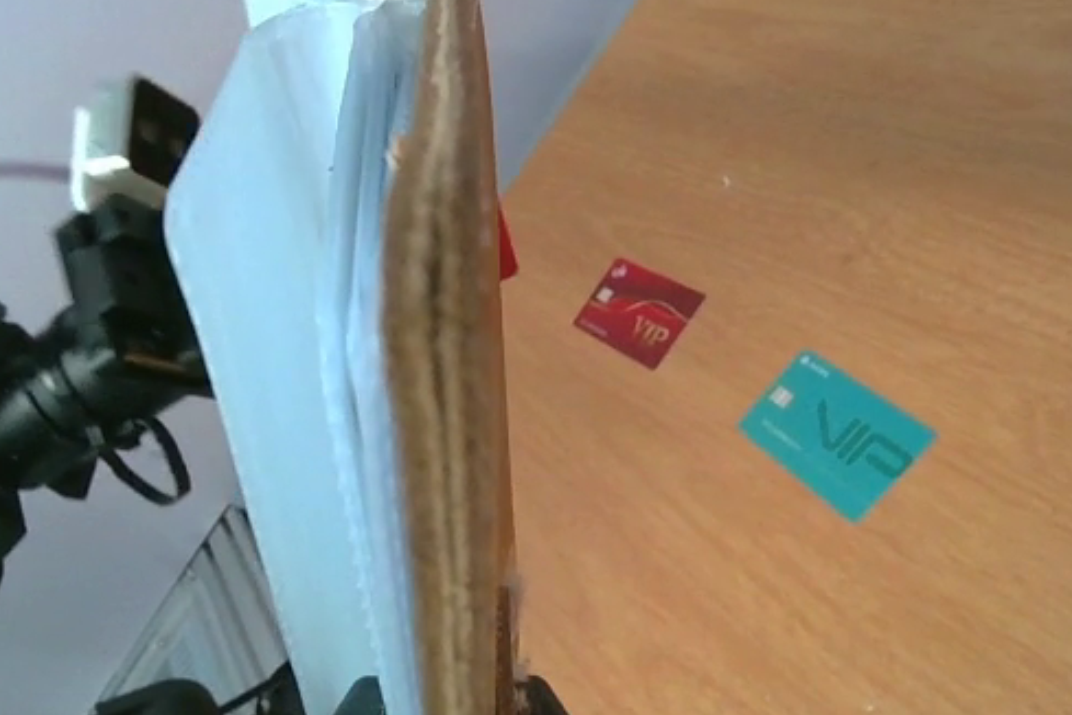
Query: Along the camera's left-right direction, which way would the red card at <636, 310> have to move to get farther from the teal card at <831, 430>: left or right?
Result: left
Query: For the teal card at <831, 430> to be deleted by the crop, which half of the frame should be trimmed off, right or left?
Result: right
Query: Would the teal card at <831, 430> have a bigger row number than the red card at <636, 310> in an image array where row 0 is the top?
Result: yes
